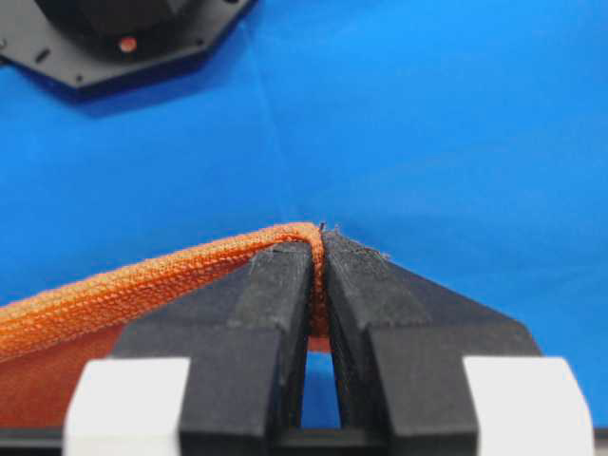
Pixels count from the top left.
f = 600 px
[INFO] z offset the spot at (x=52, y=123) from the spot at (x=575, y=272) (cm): 10.1
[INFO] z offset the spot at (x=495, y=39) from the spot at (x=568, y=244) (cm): 6.4
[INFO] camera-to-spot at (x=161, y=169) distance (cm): 35.1
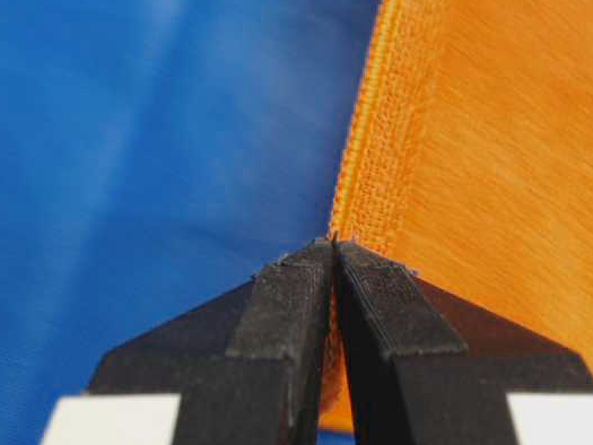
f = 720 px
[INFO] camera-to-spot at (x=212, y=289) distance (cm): 19.2
